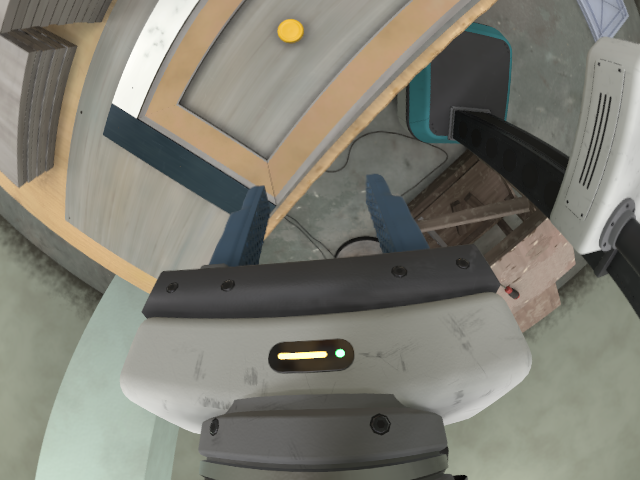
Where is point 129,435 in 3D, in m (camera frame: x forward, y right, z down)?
(0.573, -0.690, 0.708)

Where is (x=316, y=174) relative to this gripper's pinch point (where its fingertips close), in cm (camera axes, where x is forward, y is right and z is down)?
(20.9, -0.3, -6.6)

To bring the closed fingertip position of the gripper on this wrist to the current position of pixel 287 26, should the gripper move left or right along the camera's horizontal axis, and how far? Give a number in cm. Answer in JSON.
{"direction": "left", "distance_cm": 3.5}

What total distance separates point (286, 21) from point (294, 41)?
0.091 ft

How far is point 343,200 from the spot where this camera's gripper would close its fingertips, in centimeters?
117.2

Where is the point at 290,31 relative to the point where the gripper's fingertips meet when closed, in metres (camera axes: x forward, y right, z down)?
(0.071, -0.032, -0.210)

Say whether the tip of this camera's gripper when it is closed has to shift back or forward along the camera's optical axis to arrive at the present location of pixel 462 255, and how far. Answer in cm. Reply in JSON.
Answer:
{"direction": "back", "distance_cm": 8.8}

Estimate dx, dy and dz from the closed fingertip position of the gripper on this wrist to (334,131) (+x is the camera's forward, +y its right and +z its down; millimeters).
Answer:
(157, 21, -111)

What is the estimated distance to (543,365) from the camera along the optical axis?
1743mm

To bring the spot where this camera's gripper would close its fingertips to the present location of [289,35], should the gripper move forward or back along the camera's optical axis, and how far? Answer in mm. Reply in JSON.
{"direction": "forward", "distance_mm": 74}

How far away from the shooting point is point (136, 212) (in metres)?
0.392

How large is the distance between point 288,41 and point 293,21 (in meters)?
0.026

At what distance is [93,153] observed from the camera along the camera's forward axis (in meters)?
0.311

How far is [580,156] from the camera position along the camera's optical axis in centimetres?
20.4

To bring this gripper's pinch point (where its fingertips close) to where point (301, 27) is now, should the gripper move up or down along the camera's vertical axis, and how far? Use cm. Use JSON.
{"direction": "up", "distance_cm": 21.4}

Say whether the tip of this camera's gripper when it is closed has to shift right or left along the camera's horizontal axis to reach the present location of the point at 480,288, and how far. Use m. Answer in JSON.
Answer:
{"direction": "right", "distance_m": 0.047}

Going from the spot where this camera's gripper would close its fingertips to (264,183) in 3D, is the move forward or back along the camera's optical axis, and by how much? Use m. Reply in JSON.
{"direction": "forward", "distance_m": 0.202}

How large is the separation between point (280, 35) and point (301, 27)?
0.026 meters

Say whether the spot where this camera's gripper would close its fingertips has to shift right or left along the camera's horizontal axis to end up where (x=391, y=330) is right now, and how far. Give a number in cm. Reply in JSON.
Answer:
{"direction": "right", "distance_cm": 1.9}

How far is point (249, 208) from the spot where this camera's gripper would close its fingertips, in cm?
4.6
